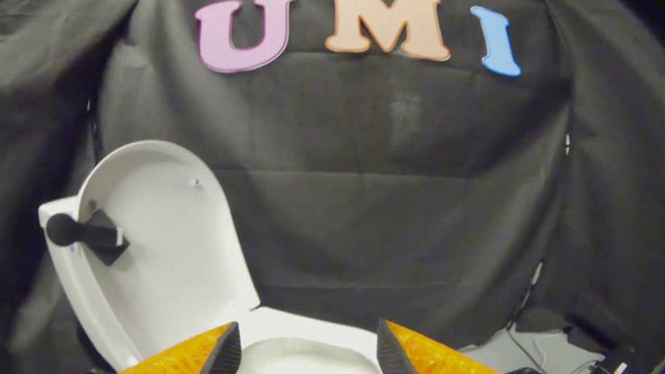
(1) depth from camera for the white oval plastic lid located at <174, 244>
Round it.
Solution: Its depth is about 44 cm.
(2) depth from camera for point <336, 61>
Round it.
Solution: Its depth is about 67 cm.
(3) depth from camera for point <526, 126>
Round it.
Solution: Its depth is about 73 cm.
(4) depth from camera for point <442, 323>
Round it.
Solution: Its depth is about 77 cm.
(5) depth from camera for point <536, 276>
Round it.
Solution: Its depth is about 81 cm.
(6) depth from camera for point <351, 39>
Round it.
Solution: Its depth is about 64 cm.
